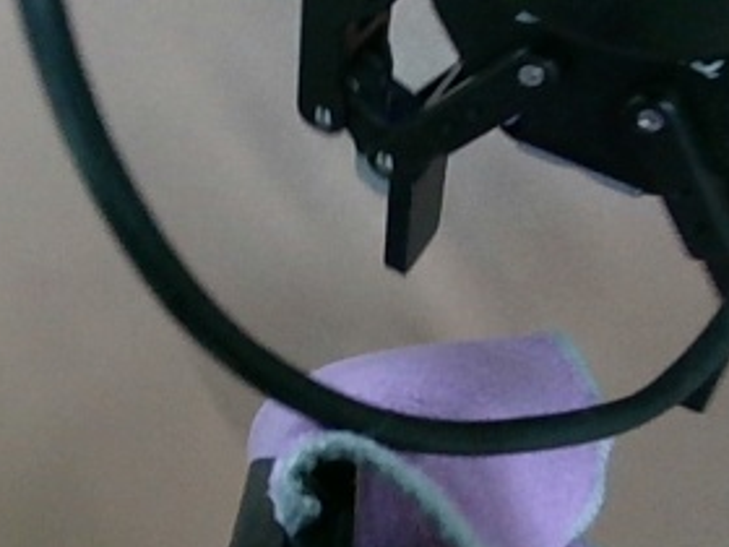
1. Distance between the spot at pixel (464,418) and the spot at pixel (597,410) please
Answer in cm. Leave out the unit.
2.3
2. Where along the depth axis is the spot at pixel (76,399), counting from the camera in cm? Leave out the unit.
48.5
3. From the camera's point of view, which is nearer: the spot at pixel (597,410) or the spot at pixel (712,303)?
spot at pixel (597,410)
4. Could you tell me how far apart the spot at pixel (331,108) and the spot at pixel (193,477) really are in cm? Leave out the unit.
26.3
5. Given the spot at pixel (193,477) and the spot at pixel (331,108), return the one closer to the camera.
spot at pixel (331,108)
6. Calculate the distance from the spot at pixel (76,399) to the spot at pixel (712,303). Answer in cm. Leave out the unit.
29.0
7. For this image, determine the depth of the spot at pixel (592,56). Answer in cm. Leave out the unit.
18.1
